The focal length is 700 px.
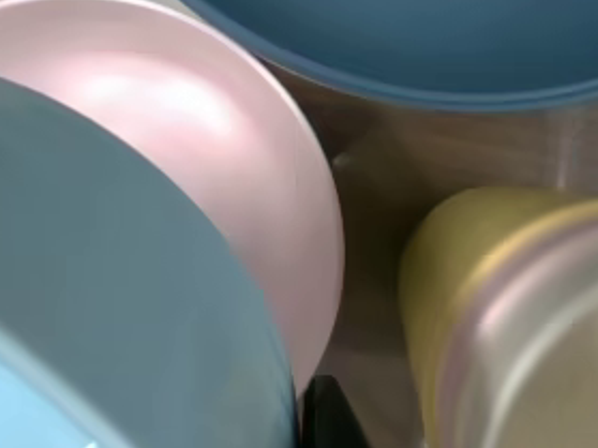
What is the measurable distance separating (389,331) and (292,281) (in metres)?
0.08

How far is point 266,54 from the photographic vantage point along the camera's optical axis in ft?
0.48

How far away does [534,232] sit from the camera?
5.36 inches

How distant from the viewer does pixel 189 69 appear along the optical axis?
15.2cm

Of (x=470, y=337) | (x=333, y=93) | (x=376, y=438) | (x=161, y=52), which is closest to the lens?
(x=470, y=337)

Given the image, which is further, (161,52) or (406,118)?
(406,118)

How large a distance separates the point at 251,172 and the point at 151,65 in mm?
33

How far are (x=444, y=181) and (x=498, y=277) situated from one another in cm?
9.4

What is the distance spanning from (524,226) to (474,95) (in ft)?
0.10

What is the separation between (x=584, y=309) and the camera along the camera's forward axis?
10.3cm

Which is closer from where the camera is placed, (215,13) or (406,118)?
(215,13)

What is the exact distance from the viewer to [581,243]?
0.12m

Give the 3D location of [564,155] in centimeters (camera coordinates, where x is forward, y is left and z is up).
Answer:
(22.2, -8.5, 2.2)

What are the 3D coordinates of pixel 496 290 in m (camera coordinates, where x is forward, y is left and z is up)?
(0.129, -0.036, -0.012)

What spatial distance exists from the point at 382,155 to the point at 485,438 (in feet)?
0.41

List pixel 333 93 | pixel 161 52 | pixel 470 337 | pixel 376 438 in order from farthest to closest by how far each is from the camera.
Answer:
pixel 376 438 > pixel 333 93 > pixel 161 52 > pixel 470 337

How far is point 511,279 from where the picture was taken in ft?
0.42

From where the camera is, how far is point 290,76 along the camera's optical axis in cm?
21.2

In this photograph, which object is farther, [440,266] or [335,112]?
[335,112]

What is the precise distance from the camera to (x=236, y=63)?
14.8 cm

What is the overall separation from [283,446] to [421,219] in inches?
6.07

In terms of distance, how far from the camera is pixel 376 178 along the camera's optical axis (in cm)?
22.1

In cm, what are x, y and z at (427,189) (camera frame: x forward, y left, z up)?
(22.3, -4.1, 1.1)
